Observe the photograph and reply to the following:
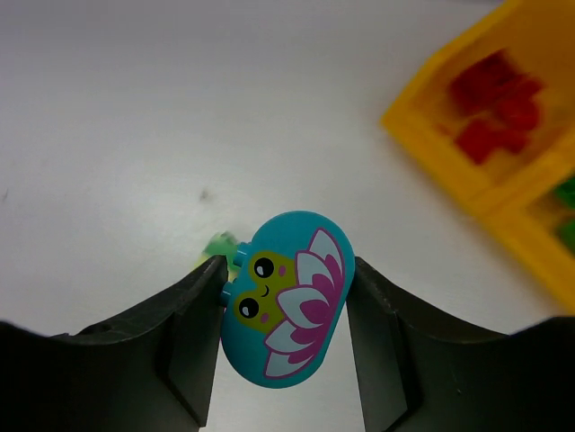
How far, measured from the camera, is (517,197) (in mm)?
263

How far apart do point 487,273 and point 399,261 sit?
7.7 cm

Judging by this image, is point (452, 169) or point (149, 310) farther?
point (452, 169)

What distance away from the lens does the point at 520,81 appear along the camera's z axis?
0.319 m

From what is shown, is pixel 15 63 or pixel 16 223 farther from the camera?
pixel 15 63

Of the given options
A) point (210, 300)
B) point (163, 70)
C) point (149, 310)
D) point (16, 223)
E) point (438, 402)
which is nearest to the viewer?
point (438, 402)

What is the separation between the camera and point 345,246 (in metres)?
0.121

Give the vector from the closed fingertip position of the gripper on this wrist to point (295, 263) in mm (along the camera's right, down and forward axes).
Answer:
(4, -4, -28)

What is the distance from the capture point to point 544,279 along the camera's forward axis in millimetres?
271

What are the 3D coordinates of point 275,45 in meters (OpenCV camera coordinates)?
(-0.010, -0.180, 0.376)

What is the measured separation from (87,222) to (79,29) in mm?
225

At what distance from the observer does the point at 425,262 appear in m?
0.311

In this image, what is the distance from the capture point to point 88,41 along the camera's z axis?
383 mm

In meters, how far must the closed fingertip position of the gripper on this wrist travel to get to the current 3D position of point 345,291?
0.036

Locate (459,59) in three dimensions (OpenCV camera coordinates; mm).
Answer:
(148, -130, 296)

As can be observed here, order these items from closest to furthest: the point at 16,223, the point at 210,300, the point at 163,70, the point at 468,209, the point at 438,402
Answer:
the point at 438,402, the point at 210,300, the point at 468,209, the point at 16,223, the point at 163,70

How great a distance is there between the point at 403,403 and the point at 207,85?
353 mm

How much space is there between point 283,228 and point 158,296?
0.046 metres

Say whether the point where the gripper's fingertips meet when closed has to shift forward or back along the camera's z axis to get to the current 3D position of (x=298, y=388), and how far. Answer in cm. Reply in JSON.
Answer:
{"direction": "forward", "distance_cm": 13.7}

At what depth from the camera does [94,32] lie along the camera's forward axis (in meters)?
0.386

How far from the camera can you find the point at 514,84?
315mm

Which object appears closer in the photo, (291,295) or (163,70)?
(291,295)

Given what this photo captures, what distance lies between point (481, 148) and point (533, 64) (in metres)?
0.106

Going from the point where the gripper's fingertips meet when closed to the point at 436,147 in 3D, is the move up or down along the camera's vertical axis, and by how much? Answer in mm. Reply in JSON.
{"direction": "up", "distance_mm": 76}

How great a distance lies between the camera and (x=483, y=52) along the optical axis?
314mm

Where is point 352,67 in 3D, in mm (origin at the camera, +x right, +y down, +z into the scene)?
(71, -152, 366)

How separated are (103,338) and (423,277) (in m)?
0.289
